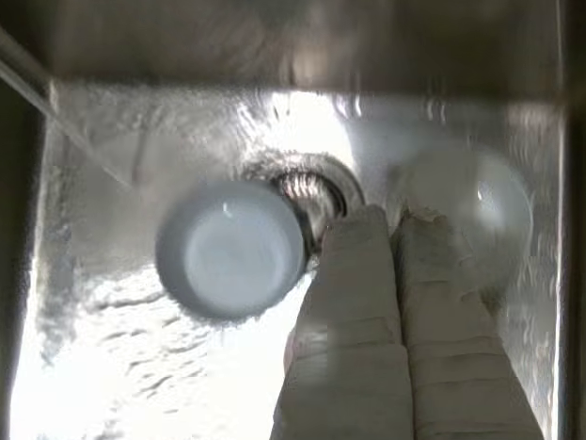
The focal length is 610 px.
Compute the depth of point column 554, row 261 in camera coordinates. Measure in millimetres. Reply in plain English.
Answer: The z-distance from the camera to point column 554, row 261 is 528 mm.
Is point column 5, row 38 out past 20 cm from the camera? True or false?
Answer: true
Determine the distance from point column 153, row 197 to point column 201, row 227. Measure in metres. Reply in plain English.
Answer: Measured in 3D, the distance from point column 153, row 197 to point column 201, row 227 is 0.056 m.
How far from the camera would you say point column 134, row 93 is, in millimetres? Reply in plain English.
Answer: Relative to the camera, point column 134, row 93 sits at a depth of 582 mm.
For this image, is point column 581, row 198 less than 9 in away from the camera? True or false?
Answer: false
